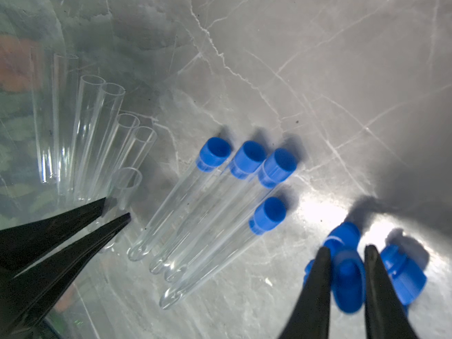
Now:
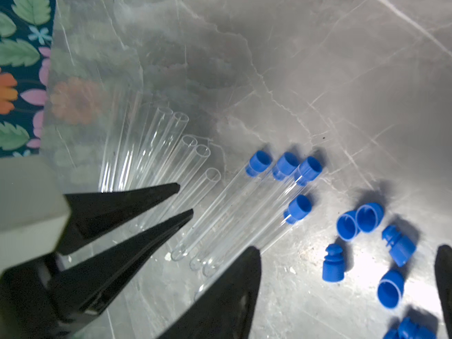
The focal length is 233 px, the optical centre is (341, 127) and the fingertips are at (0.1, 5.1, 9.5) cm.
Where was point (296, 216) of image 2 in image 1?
[264, 227]
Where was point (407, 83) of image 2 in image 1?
[418, 43]
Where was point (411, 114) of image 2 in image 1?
[424, 92]
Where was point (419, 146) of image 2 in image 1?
[435, 139]
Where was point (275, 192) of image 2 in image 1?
[239, 191]
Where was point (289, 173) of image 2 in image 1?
[252, 170]
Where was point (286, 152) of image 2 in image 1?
[248, 141]
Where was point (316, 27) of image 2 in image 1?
out of view
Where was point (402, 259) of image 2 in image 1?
[409, 297]
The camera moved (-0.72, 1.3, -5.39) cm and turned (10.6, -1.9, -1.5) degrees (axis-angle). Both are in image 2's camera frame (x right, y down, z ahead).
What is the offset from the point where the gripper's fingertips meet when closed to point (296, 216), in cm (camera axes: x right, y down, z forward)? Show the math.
Match in image 1: (264, 227)
Lens distortion: small
Without the rotation = (264, 227) rotated by (-10.6, 1.9, 1.5) degrees = (262, 279)
Parallax in y = 279 − 216 = 63 px
Pixels from centre = 279 − 127 = 152 px
Depth = (focal length × move down − pixels from centre × move ahead) ÷ parallax = (233 × 1.3 − 152 × (-5.39)) ÷ 63 = (302.9 − (-819.28)) ÷ 63 = 1122.18 ÷ 63 = 17.8 cm
Right of the camera ≈ -3.4 cm
Down from the camera ≈ 6.4 cm
From the fingertips = (right, down, depth) − fingertips = (-3.4, 6.4, 17.8) − (0.1, 5.1, 9.5) = (-3.5, 1.3, 8.3) cm
Between the fingers? no
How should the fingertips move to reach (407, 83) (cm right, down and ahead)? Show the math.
Match in image 1: (418, 43)
Lens distortion: small
Without the rotation = (418, 43) rotated by (-10.6, 1.9, 1.5) degrees = (424, 91)
Parallax in x = 424 − 407 = 17 px
Pixels from centre = 424 − 341 = 83 px
Depth = (focal length × move right − pixels from centre × move ahead) ÷ parallax = (233 × (-0.72) − 83 × (-5.39)) ÷ 17 = (-167.76 − (-447.37)) ÷ 17 = 279.61 ÷ 17 = 16.4 cm
Right of the camera ≈ 4.7 cm
Down from the camera ≈ -2.8 cm
From the fingertips = (right, down, depth) − fingertips = (4.7, -2.8, 16.4) − (0.1, 5.1, 9.5) = (4.6, -7.9, 6.9) cm
Between the fingers? no
